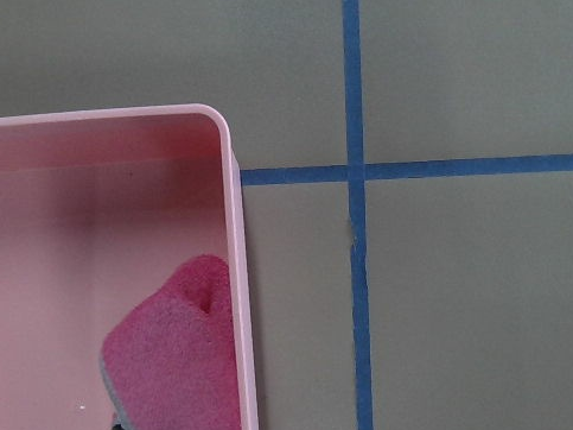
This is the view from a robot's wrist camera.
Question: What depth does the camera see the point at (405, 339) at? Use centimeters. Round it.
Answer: 34 centimeters

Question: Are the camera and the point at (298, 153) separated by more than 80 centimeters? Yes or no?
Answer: no

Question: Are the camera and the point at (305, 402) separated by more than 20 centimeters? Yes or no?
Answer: yes

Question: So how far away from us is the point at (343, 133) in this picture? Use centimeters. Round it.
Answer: 35 centimeters

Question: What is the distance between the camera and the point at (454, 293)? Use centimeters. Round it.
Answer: 34 centimeters

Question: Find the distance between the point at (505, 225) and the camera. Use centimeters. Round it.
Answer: 34 centimeters

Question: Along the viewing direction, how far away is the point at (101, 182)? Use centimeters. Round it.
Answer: 35 centimeters

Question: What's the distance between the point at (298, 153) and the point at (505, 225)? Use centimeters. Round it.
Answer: 14 centimeters

